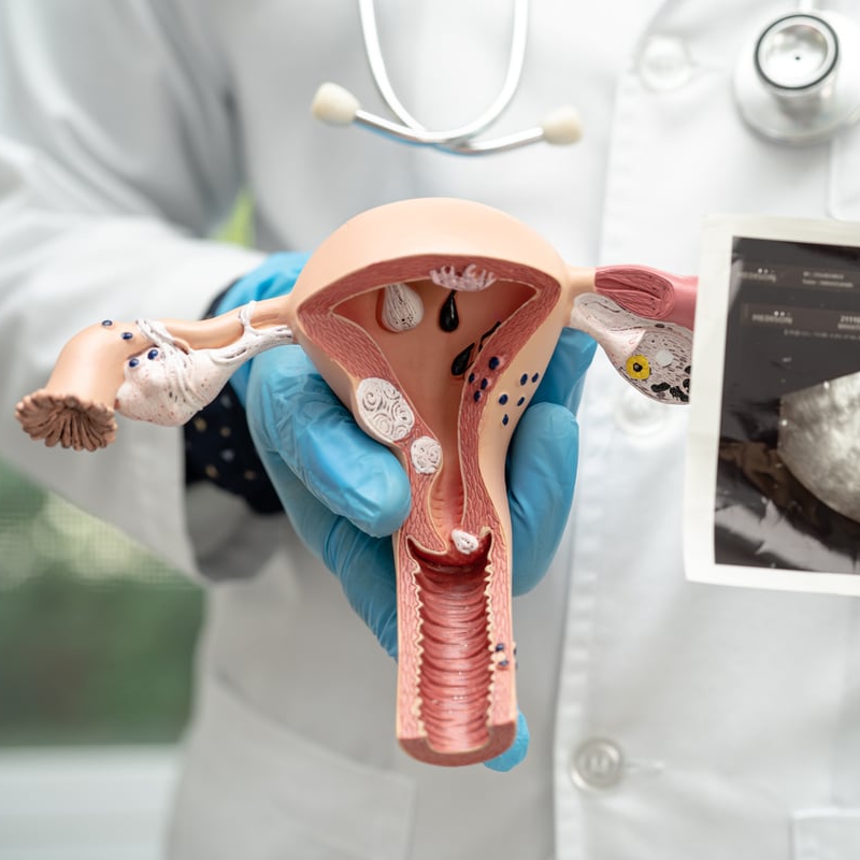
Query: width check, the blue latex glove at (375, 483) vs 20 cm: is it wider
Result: nope
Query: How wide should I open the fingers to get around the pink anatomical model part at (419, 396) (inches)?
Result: roughly 6.0 in
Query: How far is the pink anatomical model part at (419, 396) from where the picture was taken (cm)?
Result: roughly 37.3 cm
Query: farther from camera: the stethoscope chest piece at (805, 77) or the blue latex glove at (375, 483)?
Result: the stethoscope chest piece
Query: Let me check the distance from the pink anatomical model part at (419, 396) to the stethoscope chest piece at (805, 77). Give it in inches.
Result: roughly 5.7 in
